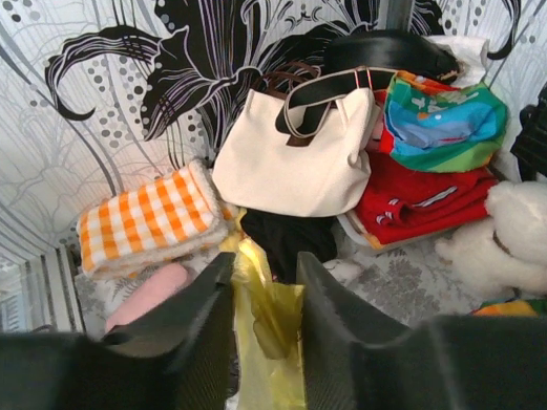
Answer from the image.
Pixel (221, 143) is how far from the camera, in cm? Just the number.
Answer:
82.4
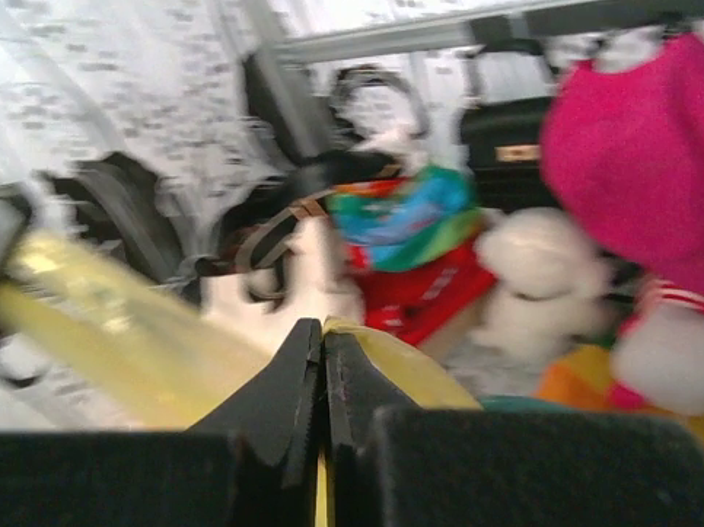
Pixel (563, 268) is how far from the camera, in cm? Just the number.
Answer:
65.0
